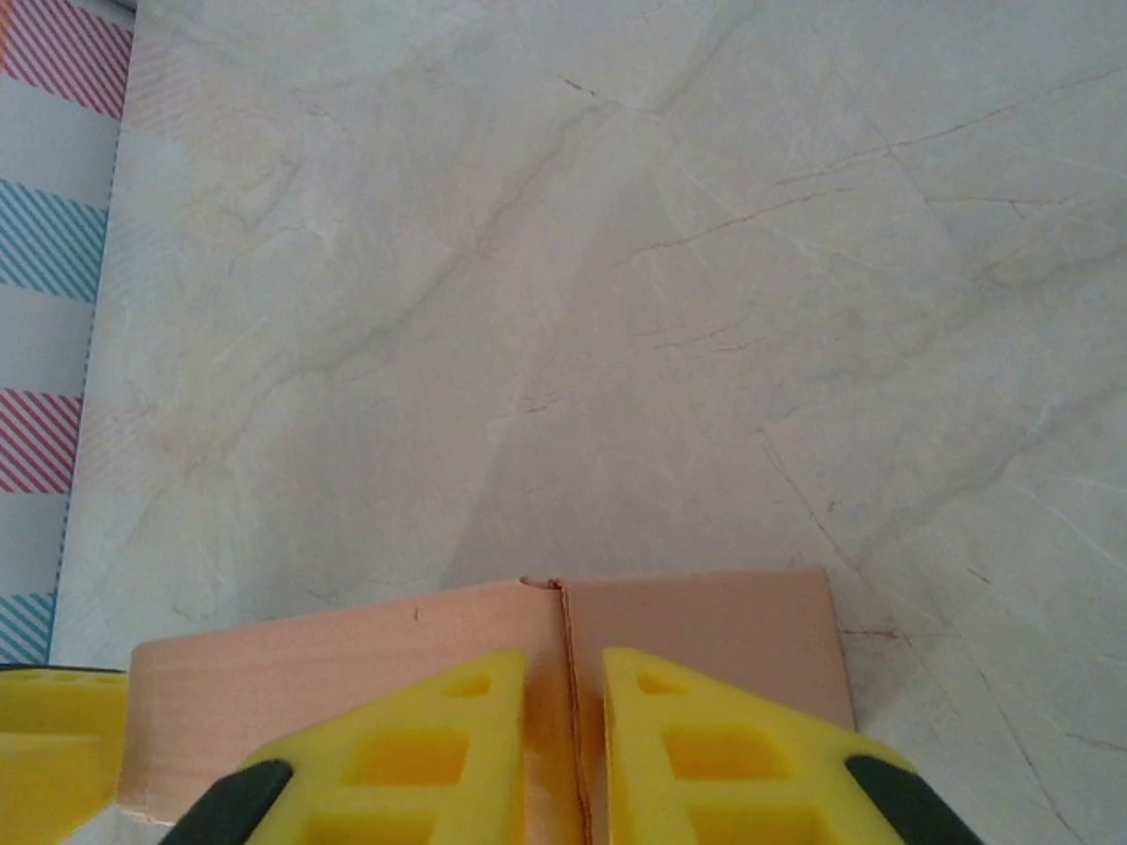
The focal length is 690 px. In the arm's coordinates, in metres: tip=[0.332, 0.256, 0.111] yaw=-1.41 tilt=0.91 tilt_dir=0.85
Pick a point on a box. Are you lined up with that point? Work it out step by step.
Box: at (707, 618)
Spot straight below the gripper: (566, 685)
Error right in the image: about 0.001 m
Error up in the image: about 0.007 m
Image right, in the arm's axes = (cos(yaw), sin(yaw)) = (cos(-1.41), sin(-1.41)) = (0.160, -0.987)
Image up, in the arm's axes = (-sin(yaw), cos(yaw)) = (0.987, 0.160)
Move = error right * image right + error up * image up = 0.001 * (0.160, -0.987) + 0.007 * (0.987, 0.160) = (0.007, 0.000) m
Target = tip + move = (0.332, 0.256) + (0.007, 0.000) = (0.339, 0.256) m
Distance to move = sqrt(0.007^2 + 0.000^2) = 0.007 m
Lined up (within 0.02 m)? 0.007 < 0.02, so yes
